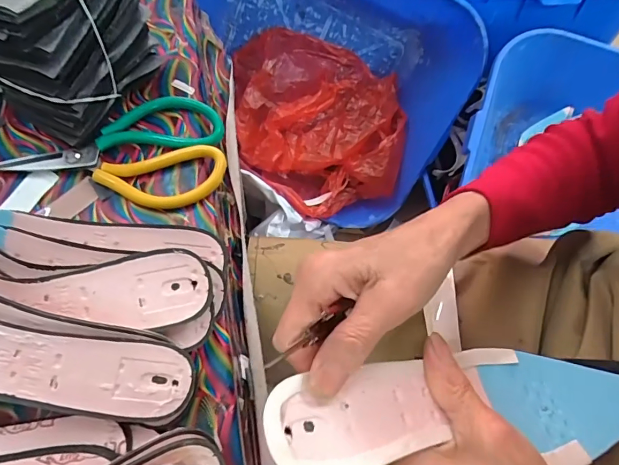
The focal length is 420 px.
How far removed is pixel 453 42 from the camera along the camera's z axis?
916mm

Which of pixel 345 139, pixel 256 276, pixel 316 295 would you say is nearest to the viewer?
pixel 316 295

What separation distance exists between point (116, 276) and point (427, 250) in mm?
190

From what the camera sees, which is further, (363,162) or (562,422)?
(363,162)

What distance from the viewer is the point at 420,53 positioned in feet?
3.15

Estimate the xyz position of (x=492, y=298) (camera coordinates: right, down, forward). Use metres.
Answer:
(0.164, 0.059, 0.378)

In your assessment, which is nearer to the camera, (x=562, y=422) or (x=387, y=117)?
(x=562, y=422)

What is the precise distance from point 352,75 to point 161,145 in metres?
0.69

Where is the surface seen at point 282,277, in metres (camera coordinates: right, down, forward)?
(-0.025, 0.043, 0.402)

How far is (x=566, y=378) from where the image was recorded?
0.28 metres

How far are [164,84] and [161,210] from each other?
13.1 cm

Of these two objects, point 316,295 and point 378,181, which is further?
point 378,181

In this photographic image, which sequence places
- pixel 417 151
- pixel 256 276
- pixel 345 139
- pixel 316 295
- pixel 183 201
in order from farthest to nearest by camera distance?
pixel 417 151 → pixel 345 139 → pixel 256 276 → pixel 183 201 → pixel 316 295

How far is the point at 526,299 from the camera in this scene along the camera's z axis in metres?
0.36

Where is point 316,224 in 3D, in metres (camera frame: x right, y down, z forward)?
(0.015, -0.019, 0.973)

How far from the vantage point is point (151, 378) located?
10.22 inches

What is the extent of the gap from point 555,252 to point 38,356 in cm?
41.9

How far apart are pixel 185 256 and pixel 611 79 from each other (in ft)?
3.58

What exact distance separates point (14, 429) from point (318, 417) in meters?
0.19

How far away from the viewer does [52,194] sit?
13.69 inches

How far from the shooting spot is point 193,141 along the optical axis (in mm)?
355

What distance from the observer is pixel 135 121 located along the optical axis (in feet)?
1.21

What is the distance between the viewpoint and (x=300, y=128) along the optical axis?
0.94 metres
